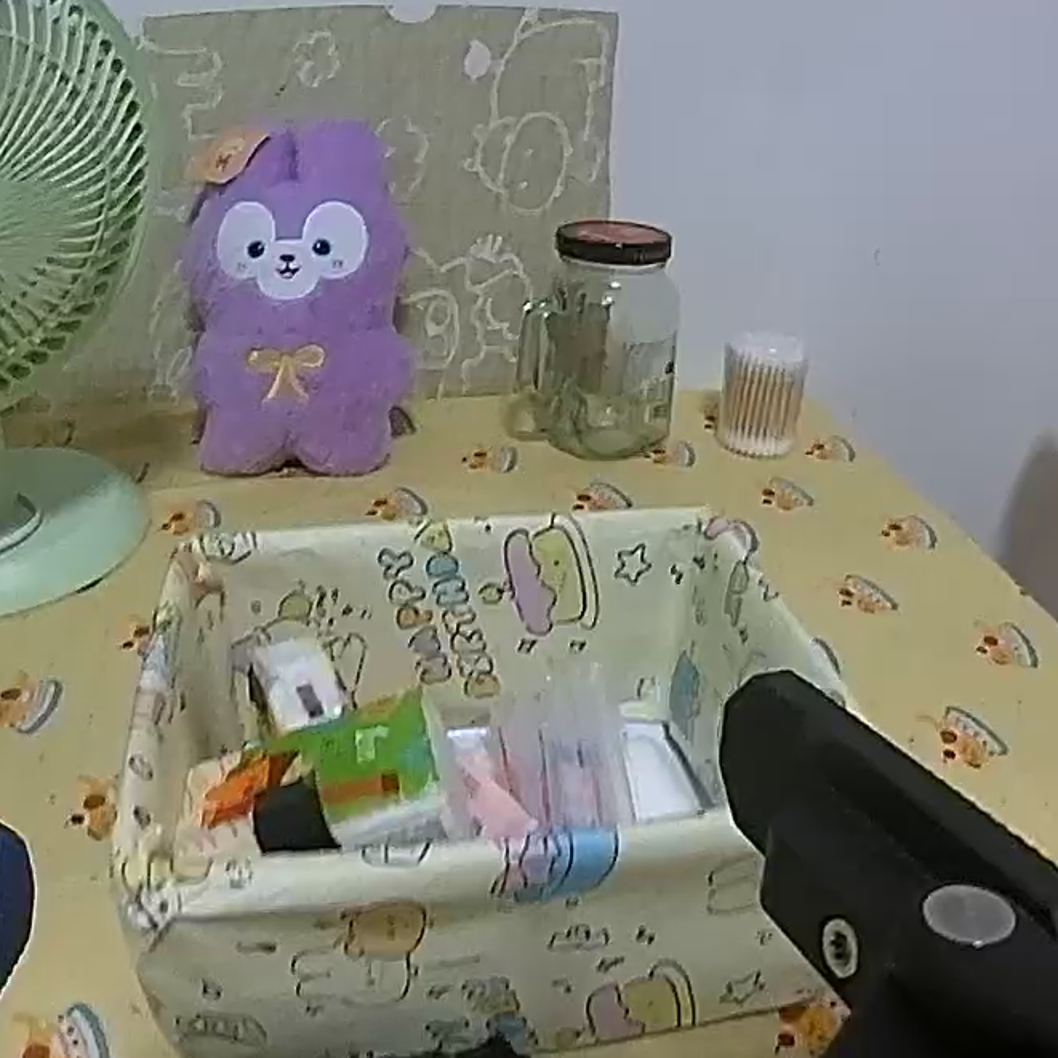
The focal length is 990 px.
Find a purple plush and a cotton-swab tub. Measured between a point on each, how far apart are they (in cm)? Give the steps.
Purple plush: at (295, 309), depth: about 56.4 cm
Cotton-swab tub: at (762, 389), depth: about 61.2 cm
Difference in the image plane: about 29.7 cm
Depth difference = 61.2 - 56.4 = 4.8 cm
Straight-line distance = sqrt(difference in the image plane^2 + depth difference^2) = sqrt(29.7^2 + 4.8^2) = 30.1 cm
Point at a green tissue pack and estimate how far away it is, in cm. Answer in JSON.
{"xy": [375, 757], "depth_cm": 23.8}
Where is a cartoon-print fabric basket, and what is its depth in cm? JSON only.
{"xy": [455, 965], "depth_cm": 22.9}
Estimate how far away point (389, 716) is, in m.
0.26
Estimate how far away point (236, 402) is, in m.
0.58
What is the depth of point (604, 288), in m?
0.57
